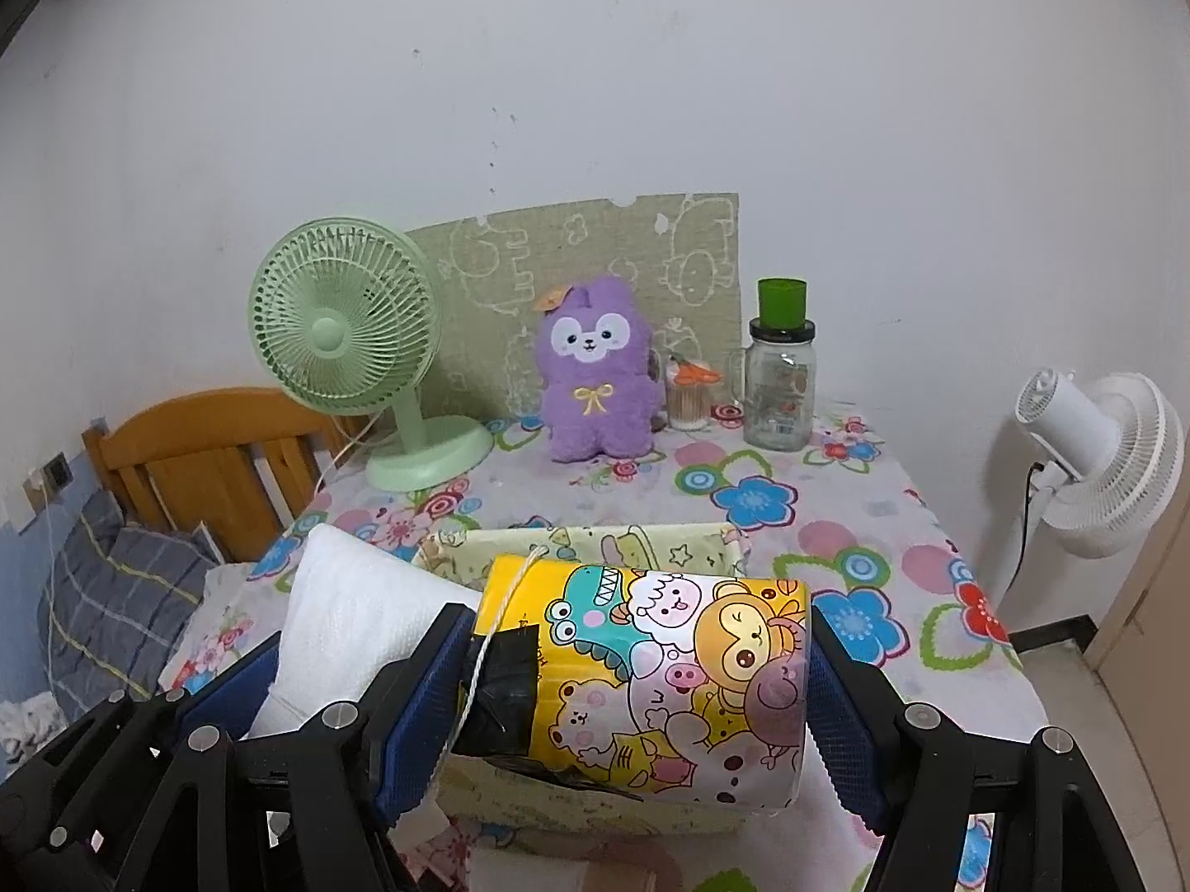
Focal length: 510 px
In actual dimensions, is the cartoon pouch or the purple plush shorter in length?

the cartoon pouch

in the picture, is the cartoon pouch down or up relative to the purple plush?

down

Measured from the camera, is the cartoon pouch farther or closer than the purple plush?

closer

